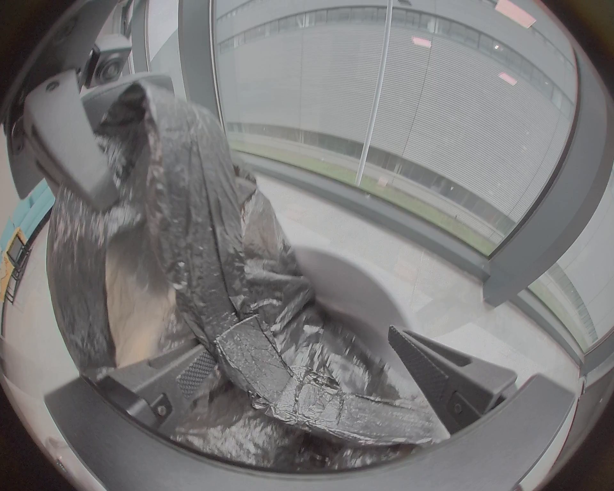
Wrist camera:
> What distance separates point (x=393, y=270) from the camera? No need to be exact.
425 mm.
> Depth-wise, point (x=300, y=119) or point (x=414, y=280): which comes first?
Point (x=414, y=280).
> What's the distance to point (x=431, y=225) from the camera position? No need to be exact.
481 mm.
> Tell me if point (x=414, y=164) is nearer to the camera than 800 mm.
Yes.
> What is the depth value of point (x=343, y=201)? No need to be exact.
566 mm.
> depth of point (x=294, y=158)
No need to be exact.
676 mm.
